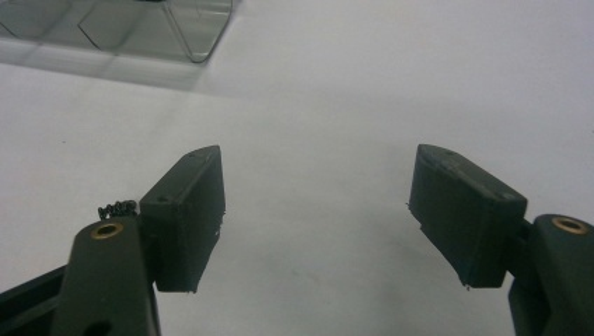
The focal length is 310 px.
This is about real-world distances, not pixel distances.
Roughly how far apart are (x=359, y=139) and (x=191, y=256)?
0.314 feet

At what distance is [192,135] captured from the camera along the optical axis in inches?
5.99

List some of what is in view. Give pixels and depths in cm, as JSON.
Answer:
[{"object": "box", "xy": [140, 28], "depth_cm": 14.8}]

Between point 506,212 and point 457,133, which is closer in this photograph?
point 506,212

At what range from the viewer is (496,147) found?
13.5 centimetres

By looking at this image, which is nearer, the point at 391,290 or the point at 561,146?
the point at 391,290

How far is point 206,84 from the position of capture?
0.17 meters

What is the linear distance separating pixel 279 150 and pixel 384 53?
0.269 ft

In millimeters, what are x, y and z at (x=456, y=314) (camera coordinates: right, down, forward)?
(56, 51, 106)

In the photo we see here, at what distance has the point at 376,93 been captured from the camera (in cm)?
15.5

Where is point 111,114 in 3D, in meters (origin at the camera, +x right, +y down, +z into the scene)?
(-0.100, -0.029, 0.163)

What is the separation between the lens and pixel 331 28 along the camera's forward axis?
0.591ft

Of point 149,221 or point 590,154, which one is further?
point 590,154

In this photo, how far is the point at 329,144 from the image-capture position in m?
0.14

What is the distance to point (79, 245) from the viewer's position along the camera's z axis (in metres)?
0.06

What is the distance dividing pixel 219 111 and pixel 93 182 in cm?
6.9

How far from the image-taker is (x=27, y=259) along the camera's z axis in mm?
129

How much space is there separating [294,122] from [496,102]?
9.8 cm
